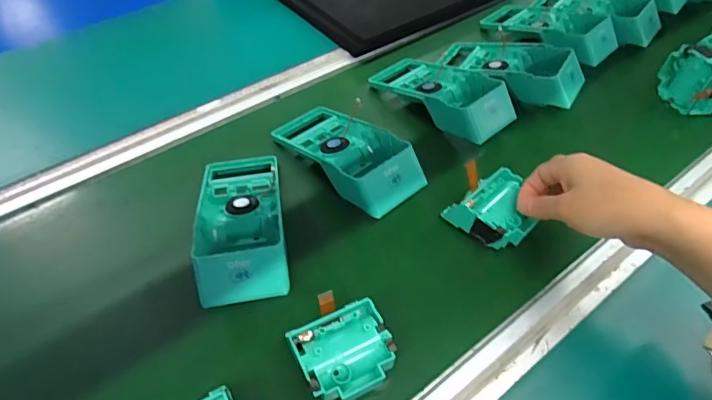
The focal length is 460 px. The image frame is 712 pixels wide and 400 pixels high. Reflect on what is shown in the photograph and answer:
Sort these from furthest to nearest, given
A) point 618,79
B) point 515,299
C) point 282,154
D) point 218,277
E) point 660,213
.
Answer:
point 618,79 → point 282,154 → point 515,299 → point 218,277 → point 660,213

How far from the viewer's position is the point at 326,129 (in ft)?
1.838

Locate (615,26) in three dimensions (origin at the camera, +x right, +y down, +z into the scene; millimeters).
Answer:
(367, -246, 655)

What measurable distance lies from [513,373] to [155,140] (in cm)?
47.8

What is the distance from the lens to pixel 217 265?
1.309ft

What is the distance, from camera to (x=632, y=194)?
35.3 cm

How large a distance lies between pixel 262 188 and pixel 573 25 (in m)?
0.526

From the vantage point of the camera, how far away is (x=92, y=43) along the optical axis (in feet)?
3.315

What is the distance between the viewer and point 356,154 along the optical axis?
1.748 ft

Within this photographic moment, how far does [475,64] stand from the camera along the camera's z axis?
2.110 feet

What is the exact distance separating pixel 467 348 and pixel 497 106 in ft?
0.929

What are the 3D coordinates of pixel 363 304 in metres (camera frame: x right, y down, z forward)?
(0.006, 0.087, 0.385)

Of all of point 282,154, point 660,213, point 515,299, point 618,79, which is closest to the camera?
point 660,213

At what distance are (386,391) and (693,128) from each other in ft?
1.714

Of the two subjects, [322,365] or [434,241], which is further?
[434,241]

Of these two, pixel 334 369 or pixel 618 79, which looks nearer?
pixel 334 369

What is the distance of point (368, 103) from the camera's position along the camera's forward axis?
62.6cm

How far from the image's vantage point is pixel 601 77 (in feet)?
2.249

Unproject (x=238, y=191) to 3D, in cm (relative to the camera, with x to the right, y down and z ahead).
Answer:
(-12.7, -1.0, 49.8)

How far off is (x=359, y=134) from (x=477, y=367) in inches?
11.13

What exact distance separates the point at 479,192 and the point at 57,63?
0.916 meters

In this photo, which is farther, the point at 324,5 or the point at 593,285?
the point at 324,5

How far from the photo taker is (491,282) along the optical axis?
44.7 cm
